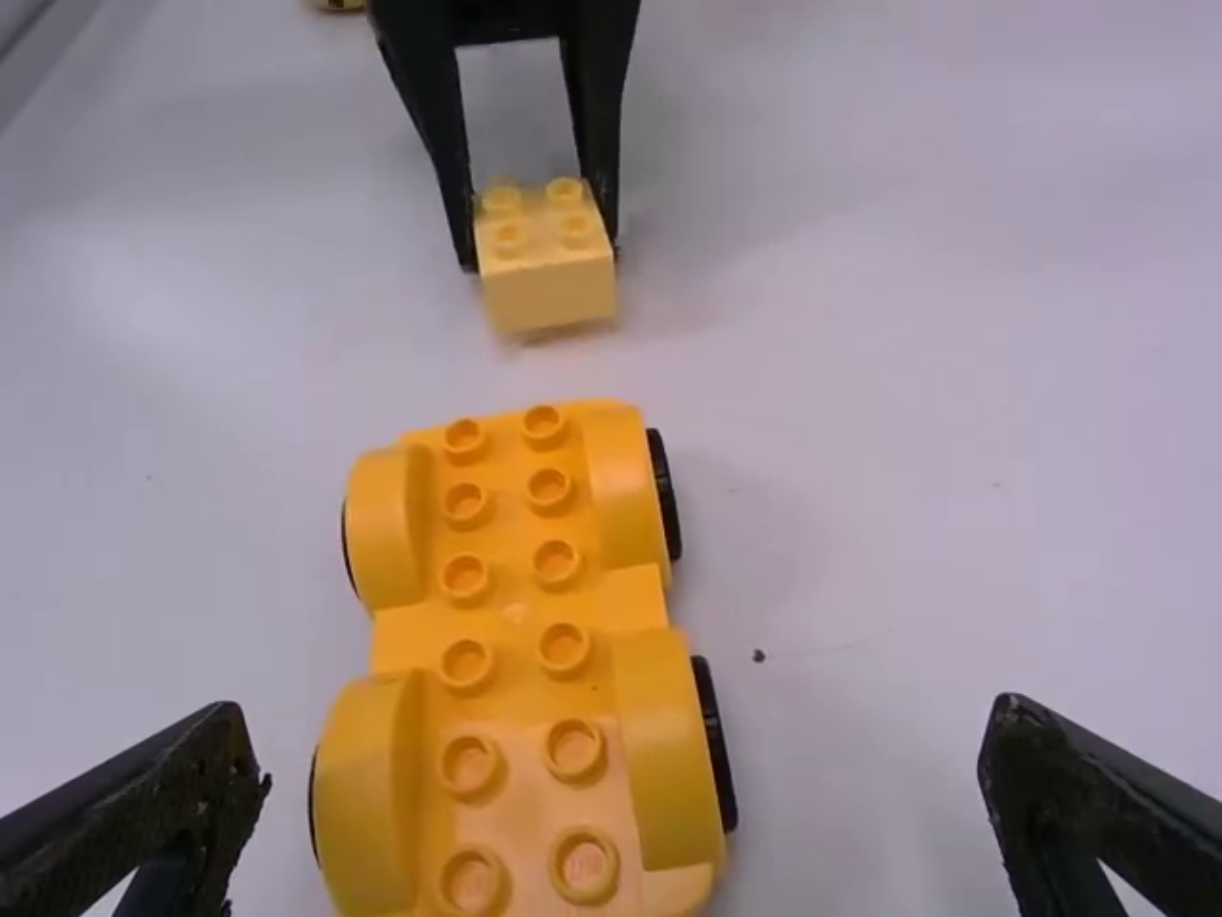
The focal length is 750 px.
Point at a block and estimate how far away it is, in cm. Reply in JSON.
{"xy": [545, 253], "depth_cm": 17.8}
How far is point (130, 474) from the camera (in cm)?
18.8
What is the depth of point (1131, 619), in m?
0.136
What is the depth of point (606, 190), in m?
0.189
